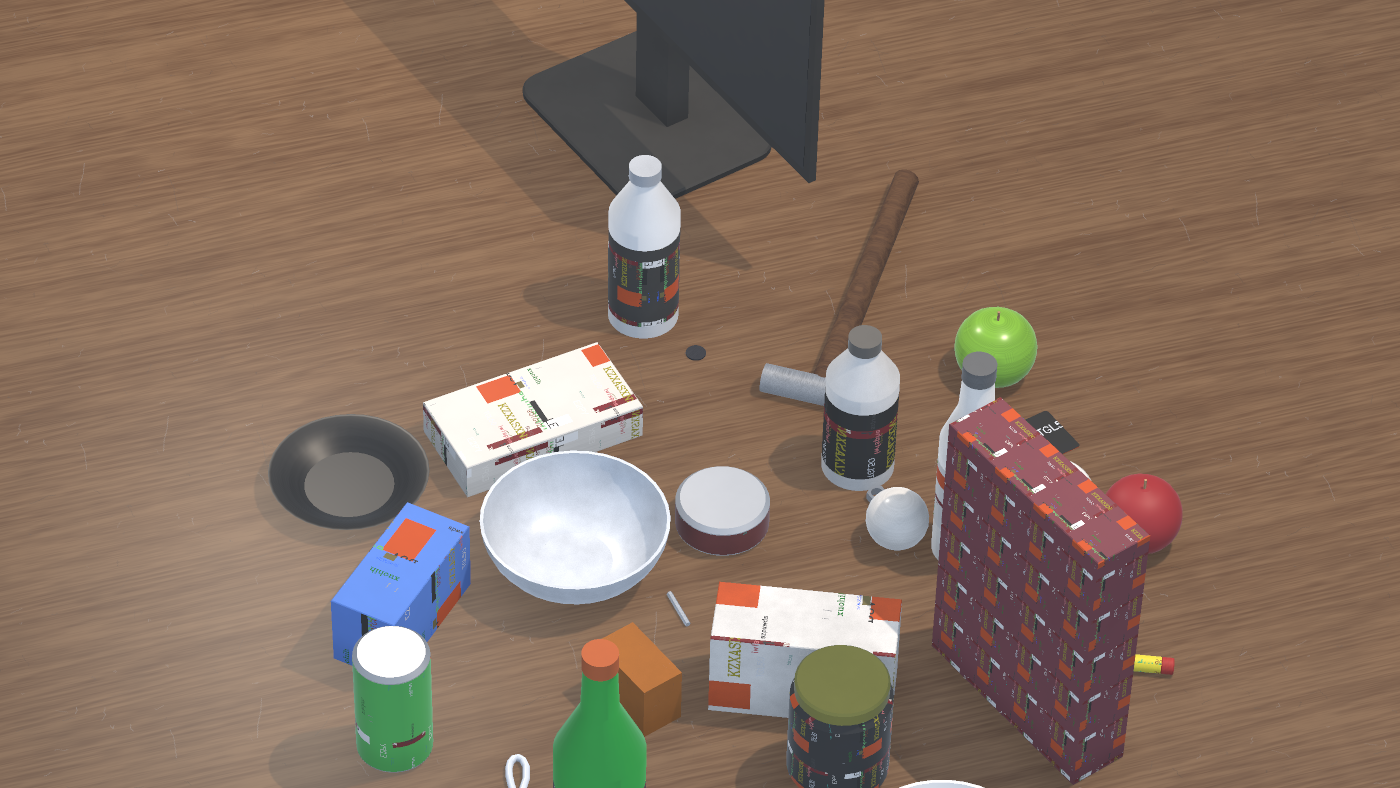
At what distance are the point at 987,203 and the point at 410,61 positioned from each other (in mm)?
597

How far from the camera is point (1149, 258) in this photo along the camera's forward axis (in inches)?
181.44

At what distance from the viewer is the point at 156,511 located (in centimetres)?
435.1

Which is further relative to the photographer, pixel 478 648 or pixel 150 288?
pixel 150 288

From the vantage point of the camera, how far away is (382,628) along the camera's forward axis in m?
4.09

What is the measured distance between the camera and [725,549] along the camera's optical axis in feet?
14.15

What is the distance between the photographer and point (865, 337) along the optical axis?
14.082 ft

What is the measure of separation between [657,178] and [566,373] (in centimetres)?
19.8

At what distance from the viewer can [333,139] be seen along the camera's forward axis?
470.6cm

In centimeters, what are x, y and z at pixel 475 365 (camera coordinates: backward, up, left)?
(-449.0, 2.6, 20.9)

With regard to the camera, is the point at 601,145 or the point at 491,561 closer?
the point at 491,561

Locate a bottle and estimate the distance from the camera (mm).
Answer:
[599, 730], 3874 mm

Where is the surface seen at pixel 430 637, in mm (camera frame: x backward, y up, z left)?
(-4248, -214, 237)

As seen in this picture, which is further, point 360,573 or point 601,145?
point 601,145

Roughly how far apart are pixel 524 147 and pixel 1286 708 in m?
0.99

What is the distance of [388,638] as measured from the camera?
408.4cm

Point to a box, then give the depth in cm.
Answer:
[784,636], 413.3 cm

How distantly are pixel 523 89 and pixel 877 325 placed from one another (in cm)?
46.5

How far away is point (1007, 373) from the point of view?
444.1 cm
